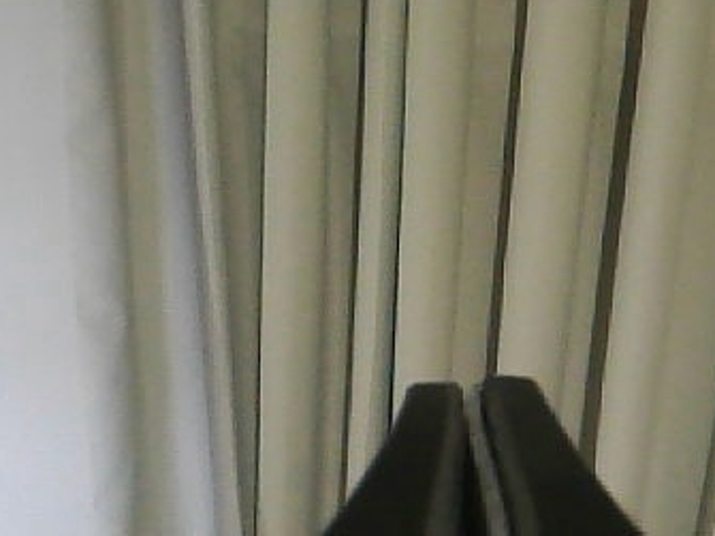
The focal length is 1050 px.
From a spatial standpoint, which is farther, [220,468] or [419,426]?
[220,468]

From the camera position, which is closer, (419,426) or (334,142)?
(419,426)

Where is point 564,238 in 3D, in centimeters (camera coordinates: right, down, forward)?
(20.3, -2.9, 102.2)

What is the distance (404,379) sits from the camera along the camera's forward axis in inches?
42.21

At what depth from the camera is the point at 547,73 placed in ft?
3.121

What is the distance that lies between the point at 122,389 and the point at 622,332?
48.3 centimetres

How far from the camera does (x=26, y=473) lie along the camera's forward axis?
104.7 centimetres

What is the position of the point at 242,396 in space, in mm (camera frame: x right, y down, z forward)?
(-118, 132, 1133)

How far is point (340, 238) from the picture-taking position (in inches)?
42.42

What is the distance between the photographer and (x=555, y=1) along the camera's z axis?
92.4 centimetres

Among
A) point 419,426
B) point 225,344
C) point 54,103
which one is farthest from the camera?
point 225,344

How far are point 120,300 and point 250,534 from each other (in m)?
0.344

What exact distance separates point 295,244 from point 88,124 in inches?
8.95

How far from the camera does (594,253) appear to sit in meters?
1.061

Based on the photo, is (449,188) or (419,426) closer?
(419,426)

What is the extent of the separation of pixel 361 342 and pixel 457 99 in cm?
27.3

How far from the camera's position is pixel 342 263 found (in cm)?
109.0

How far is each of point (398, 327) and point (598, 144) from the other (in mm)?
269

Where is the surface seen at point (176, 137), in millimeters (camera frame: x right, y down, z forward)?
(-172, -125, 1029)

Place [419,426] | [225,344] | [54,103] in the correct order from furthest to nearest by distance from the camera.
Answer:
1. [225,344]
2. [54,103]
3. [419,426]

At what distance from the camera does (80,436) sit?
1.029m

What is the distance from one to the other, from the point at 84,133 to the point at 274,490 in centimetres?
43.9

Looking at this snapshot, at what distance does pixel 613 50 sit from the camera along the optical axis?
97.2cm
